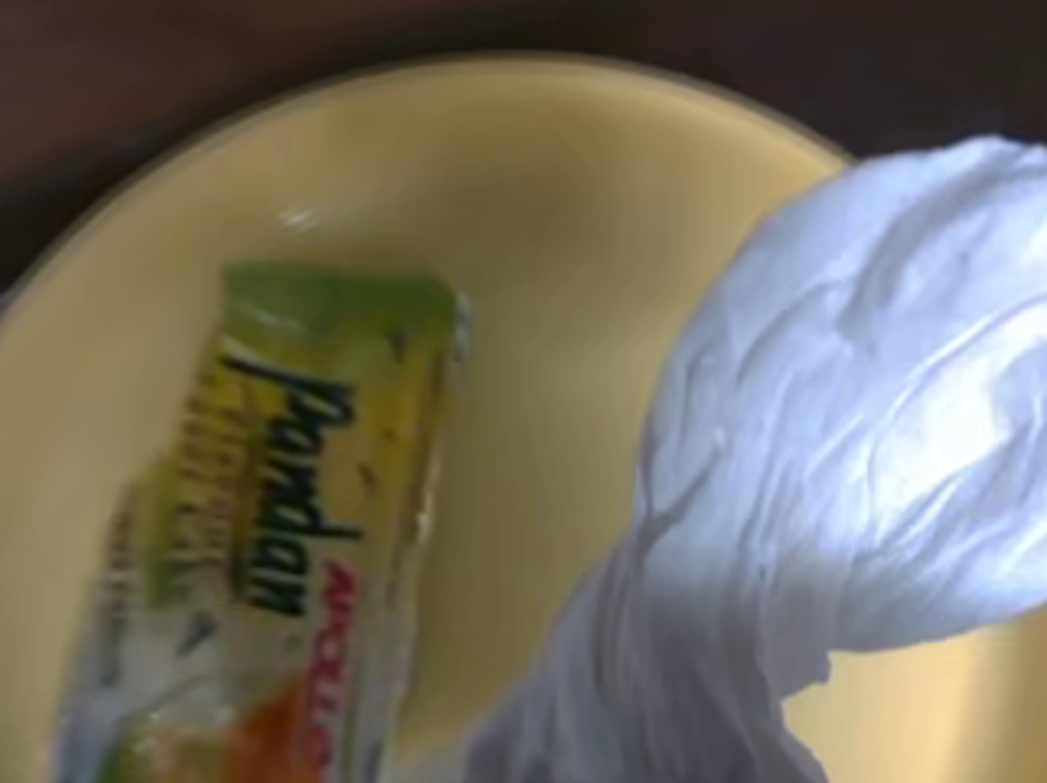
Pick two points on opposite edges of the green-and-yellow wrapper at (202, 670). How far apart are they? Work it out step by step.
Actual size ~ 4.6 cm
Endpoints: (86, 642), (390, 715)
Apparent size = sqrt((390 - 86)**2 + (715 - 642)**2) = 313 px
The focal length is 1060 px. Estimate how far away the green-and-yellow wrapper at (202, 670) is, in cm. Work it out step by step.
Depth = focal length * actual size / apparent size = 1060 * 4.6 / 313 = 15.6 cm
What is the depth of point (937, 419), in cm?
9.4
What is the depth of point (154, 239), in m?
0.172
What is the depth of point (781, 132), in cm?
18.3
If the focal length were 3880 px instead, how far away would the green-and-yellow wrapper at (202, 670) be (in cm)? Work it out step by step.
Depth = focal length * actual size / apparent size = 3880 * 4.6 / 313 = 57.0 cm
